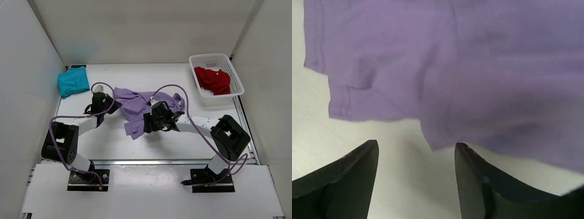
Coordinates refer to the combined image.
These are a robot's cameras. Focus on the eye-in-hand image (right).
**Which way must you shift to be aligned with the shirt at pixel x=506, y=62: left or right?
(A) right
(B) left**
A

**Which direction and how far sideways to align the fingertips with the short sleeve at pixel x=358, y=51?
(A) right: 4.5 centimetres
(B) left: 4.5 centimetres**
B

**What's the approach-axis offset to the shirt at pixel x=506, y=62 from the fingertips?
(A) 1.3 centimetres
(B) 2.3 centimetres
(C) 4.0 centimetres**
C

